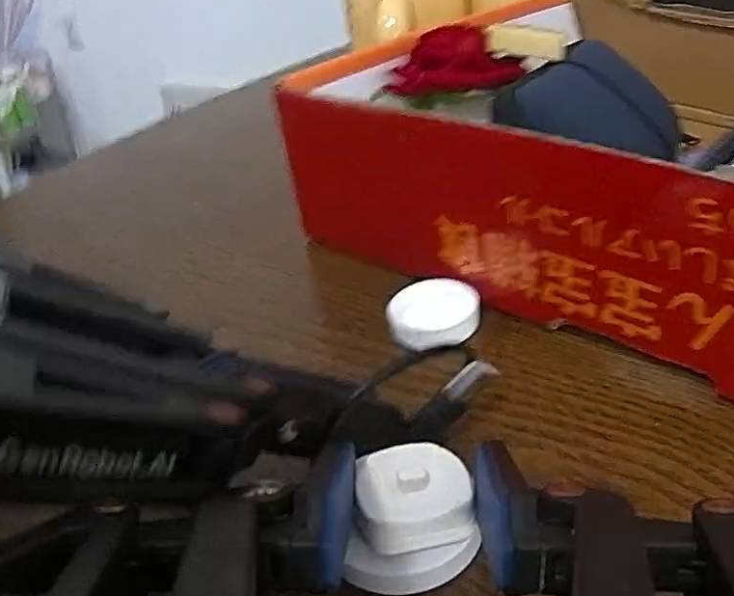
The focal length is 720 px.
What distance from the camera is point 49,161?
1836mm

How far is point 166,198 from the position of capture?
40.0 cm

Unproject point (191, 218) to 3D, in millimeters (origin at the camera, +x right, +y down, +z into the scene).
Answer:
(-92, -41, 365)

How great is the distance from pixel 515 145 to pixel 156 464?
0.136m

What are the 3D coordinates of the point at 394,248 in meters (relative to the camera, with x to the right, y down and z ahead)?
(0.011, -0.019, 0.274)

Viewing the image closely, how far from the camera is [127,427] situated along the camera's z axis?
0.114 meters

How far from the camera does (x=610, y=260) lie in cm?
19.8

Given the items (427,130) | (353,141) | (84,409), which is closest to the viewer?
(84,409)

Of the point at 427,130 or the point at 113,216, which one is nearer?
the point at 427,130

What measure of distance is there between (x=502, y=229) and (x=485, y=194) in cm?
1.2

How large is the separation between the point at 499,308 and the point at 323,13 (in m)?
0.836

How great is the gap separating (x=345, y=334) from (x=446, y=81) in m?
0.114

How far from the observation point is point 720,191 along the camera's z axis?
0.159 metres

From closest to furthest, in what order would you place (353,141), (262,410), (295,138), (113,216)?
(262,410)
(353,141)
(295,138)
(113,216)

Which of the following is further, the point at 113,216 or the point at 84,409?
the point at 113,216

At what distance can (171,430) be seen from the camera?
0.120 meters

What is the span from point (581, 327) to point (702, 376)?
42 millimetres

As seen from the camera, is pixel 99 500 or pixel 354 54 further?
pixel 354 54

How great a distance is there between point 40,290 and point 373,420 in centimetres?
9.0

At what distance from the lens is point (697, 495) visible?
16.6 centimetres

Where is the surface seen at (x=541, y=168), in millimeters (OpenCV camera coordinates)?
(50, -37, 199)

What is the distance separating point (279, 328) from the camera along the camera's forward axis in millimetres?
264

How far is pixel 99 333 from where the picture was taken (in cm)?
16.8
